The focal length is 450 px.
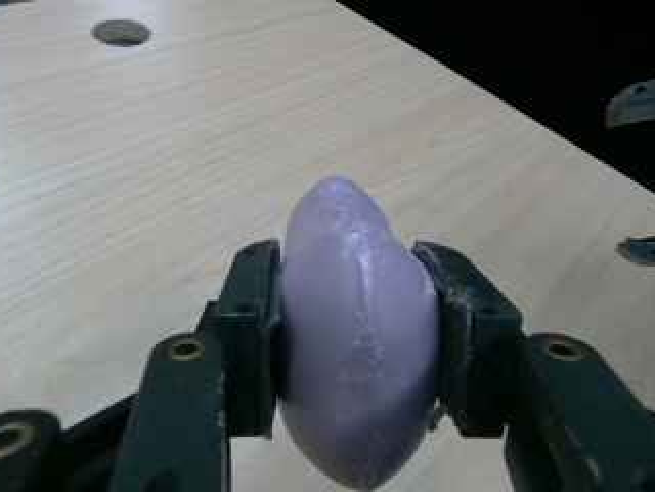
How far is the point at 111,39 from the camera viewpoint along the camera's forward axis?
0.403 m

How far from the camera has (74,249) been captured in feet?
0.804

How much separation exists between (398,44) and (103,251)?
409 millimetres

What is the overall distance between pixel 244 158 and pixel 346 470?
277 mm

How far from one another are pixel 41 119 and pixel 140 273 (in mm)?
158

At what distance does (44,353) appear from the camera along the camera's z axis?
0.205 meters

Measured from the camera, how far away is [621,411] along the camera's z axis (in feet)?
0.189

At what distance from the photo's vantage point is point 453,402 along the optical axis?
0.080 metres

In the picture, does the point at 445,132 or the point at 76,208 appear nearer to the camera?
the point at 76,208

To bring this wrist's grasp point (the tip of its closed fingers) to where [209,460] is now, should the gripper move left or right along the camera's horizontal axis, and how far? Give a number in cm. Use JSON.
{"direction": "left", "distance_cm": 1.9}

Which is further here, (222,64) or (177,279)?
(222,64)

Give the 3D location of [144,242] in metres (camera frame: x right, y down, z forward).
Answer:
(-0.108, -0.002, 0.258)

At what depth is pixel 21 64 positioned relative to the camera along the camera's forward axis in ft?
1.132

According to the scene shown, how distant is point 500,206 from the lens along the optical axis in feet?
1.154

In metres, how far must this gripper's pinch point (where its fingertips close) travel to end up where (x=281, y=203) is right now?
0.196

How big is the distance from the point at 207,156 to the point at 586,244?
291mm

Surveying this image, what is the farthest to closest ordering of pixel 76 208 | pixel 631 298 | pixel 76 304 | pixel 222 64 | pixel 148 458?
pixel 222 64
pixel 631 298
pixel 76 208
pixel 76 304
pixel 148 458

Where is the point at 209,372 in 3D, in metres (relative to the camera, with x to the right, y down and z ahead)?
(-0.017, 0.018, 0.064)

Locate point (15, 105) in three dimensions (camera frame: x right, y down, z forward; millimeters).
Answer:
(-227, -102, 313)

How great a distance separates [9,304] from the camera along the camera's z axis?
0.217 m

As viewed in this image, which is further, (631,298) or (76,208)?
(631,298)

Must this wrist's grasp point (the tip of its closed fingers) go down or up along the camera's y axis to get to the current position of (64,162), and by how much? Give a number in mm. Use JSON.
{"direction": "up", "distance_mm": 62}

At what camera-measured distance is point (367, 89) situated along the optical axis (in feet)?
1.405

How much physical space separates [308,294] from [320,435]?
2.5 centimetres

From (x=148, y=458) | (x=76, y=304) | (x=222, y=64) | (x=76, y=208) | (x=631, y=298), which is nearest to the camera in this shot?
(x=148, y=458)

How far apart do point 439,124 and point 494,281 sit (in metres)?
0.180

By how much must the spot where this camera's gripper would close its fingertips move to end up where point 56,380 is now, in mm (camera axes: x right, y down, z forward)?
(-130, 54, 85)
